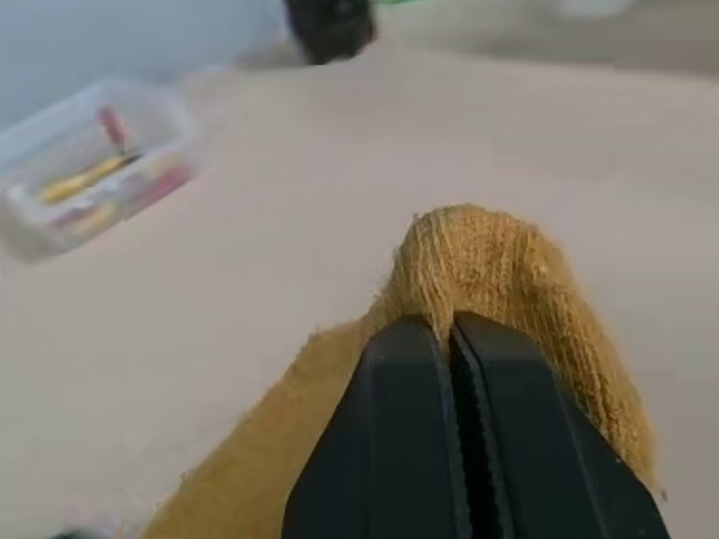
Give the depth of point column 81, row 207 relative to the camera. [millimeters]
About 407 millimeters.

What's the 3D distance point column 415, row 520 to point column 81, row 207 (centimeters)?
They're about 38.3 centimeters apart.

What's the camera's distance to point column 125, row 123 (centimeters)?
Its depth is about 51.1 centimeters.

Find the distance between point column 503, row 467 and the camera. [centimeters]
Close to 6.5 centimeters.

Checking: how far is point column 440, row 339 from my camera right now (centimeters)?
I'd estimate 9.7 centimeters.

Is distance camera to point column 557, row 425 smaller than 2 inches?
No.

